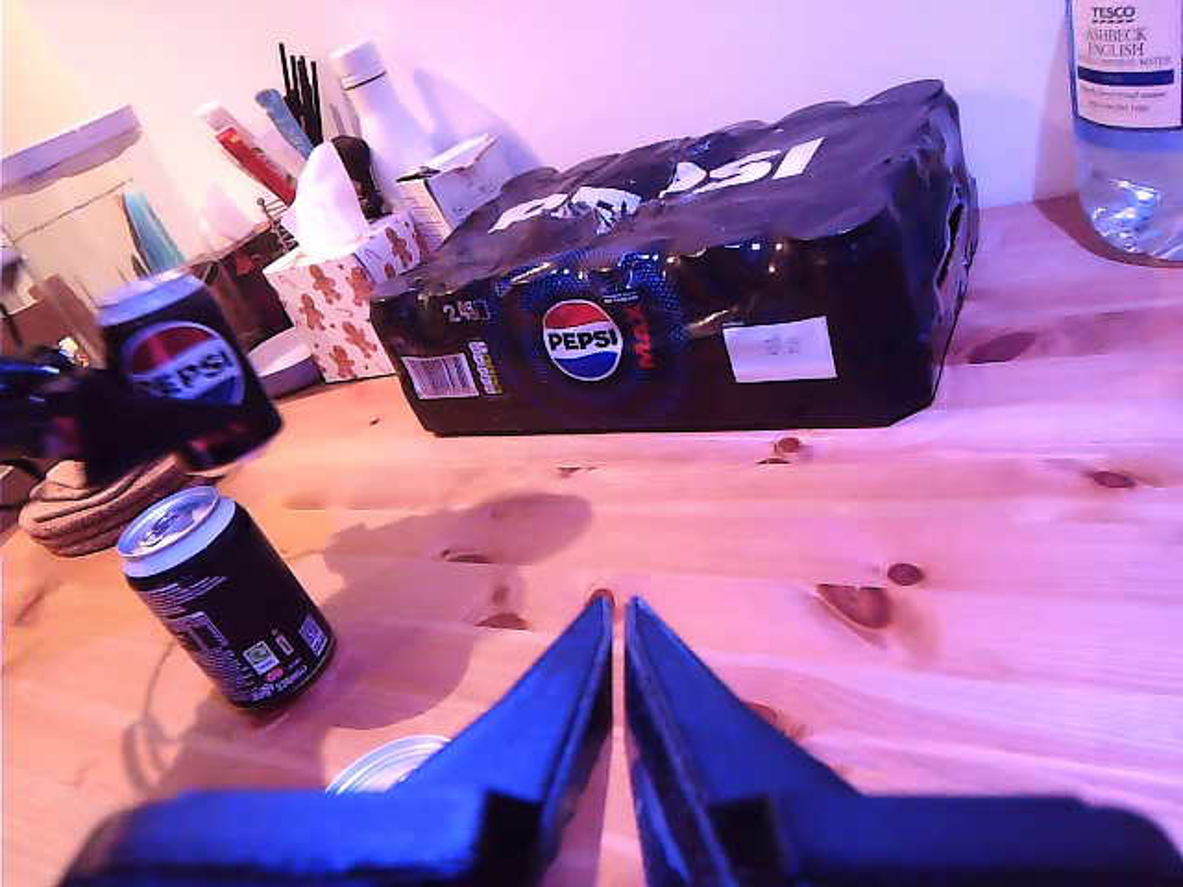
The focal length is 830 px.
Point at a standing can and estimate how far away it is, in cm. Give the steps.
Pixel: (224, 595)
Edge pixels: (153, 504), (303, 692)
Apparent size = √((303 - 153)² + (692 - 504)²) = 241 px
Actual size ≈ 12.8 cm
Depth = focal length × actual size / apparent size = 830 × 12.8 / 241 = 44.1 cm
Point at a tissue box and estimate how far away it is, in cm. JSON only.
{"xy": [339, 259], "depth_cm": 73.8}
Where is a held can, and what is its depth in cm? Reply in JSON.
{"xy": [185, 370], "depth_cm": 47.3}
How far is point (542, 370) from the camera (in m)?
0.571
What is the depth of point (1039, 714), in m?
0.309
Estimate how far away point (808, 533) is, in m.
0.430
